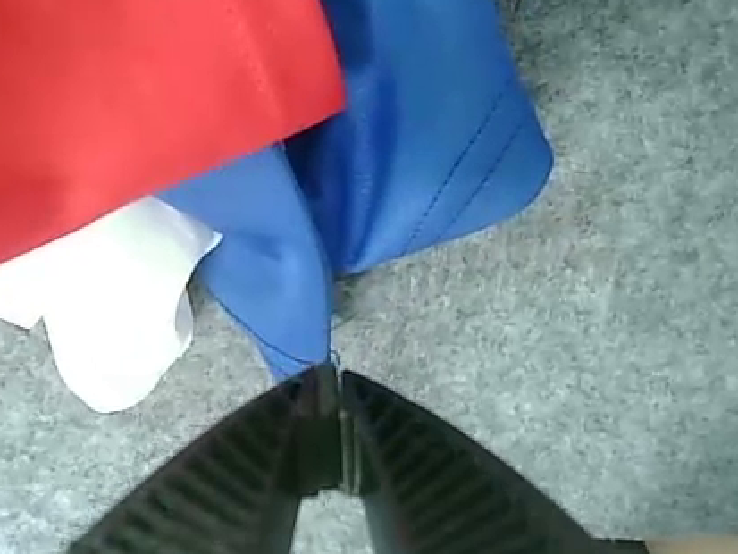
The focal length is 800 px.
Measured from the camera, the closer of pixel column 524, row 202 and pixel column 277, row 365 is pixel column 524, row 202.
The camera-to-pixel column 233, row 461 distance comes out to 109 mm.
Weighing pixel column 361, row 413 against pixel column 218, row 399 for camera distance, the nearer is pixel column 361, row 413.
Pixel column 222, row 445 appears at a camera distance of 113 mm.
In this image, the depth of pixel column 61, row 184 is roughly 134 mm.
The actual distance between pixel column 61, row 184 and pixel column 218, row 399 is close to 113 mm.
